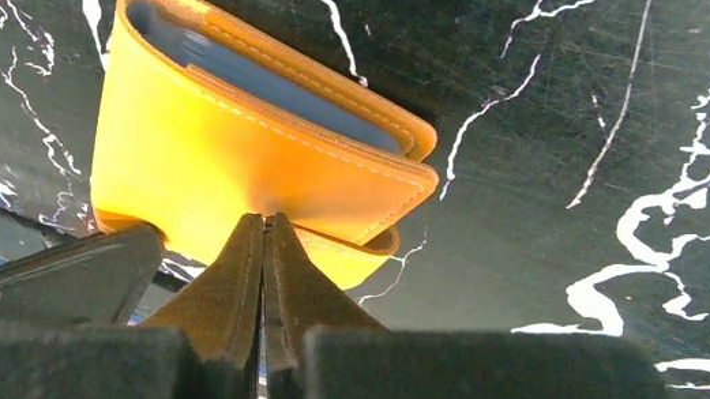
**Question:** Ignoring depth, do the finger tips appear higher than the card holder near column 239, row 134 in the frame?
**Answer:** No.

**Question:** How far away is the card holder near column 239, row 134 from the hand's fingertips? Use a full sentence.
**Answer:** Measured from the fingertips, the card holder near column 239, row 134 is 35 millimetres away.

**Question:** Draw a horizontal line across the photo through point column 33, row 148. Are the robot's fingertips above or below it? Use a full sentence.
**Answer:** The robot's fingertips appear below point column 33, row 148 in the photo.

